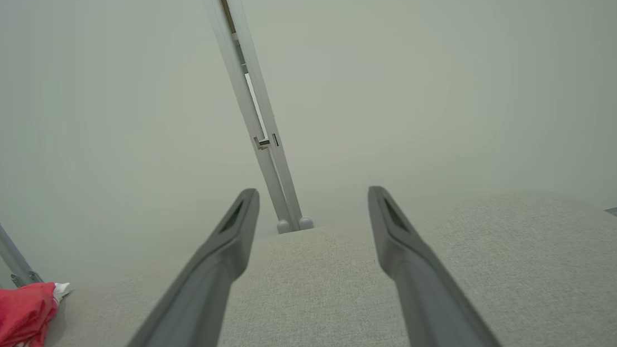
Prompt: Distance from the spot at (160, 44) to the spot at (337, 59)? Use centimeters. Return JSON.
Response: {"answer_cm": 44.3}

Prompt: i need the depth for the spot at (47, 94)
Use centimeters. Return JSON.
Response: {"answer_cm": 73.8}

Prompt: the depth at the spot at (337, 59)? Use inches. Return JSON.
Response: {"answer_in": 25.9}

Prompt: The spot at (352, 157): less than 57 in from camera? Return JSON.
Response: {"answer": true}

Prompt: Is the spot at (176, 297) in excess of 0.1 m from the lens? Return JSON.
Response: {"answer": false}

